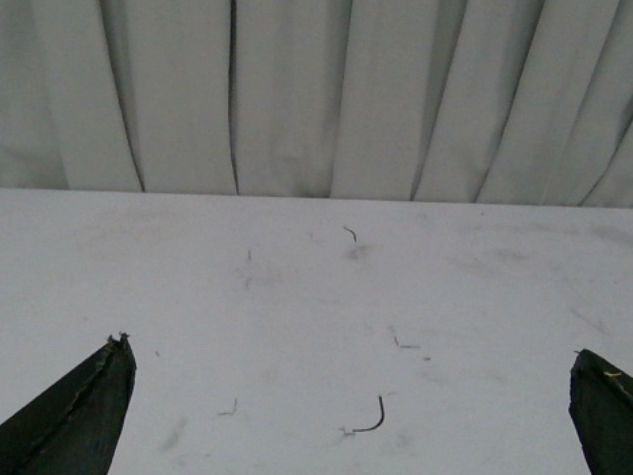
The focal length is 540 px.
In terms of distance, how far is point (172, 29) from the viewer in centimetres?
55.9

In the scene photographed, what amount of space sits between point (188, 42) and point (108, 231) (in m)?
0.232

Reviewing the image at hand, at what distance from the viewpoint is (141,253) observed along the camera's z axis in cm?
58.4

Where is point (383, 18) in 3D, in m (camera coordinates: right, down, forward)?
(0.070, -0.228, 0.559)

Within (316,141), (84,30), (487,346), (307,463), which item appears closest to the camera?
(307,463)

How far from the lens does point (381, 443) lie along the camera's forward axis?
39.4 cm

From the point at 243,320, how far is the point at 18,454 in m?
0.438

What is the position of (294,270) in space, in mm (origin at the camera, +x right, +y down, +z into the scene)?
(-23, 35, 574)

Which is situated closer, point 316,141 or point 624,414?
point 624,414

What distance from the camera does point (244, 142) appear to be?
0.650 meters

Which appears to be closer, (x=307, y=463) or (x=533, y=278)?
(x=307, y=463)

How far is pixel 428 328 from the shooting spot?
50.7 cm

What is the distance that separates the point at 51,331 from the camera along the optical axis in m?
0.473

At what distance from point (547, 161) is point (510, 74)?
0.418 feet

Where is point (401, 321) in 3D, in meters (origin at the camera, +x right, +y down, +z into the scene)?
(0.080, 0.080, 0.514)

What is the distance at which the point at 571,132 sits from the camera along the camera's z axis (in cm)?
65.1

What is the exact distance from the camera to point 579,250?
2.106 feet

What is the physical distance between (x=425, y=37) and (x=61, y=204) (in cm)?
47.8

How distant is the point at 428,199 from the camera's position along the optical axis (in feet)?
2.360

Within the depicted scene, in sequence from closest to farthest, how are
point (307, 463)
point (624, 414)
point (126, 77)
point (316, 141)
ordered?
point (624, 414)
point (307, 463)
point (126, 77)
point (316, 141)

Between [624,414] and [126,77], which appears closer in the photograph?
[624,414]

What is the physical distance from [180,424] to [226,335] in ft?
0.337

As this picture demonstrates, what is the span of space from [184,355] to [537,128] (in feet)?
1.563
